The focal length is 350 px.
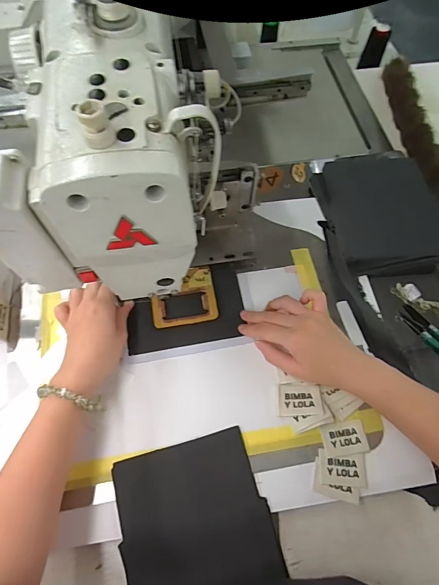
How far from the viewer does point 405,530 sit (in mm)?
377

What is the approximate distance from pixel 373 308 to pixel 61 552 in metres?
0.440

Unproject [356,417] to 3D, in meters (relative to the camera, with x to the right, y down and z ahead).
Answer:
(0.156, 0.142, 0.400)

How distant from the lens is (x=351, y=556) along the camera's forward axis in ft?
1.190

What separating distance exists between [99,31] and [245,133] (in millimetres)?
325

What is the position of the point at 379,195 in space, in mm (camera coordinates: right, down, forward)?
(219, -132, 482)

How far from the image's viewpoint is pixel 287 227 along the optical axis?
0.505 meters

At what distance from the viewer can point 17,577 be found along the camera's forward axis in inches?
10.88

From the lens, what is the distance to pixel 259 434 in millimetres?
392

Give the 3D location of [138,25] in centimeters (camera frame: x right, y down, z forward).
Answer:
(-6.5, -21.4, 28.3)

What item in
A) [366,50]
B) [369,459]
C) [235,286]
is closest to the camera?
[369,459]

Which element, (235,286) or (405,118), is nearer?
(235,286)

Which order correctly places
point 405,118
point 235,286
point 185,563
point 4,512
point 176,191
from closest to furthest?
point 176,191, point 4,512, point 185,563, point 235,286, point 405,118

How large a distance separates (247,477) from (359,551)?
0.136m

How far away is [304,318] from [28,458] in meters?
0.300

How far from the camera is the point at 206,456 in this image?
0.386 m

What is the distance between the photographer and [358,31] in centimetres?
88.8

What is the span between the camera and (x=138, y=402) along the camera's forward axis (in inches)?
16.04

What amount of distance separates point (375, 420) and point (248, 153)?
0.419 meters

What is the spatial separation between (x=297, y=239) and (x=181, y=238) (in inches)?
10.42

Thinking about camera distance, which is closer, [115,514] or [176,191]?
[176,191]

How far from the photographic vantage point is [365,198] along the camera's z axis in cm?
48.4

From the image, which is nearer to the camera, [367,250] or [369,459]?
[369,459]
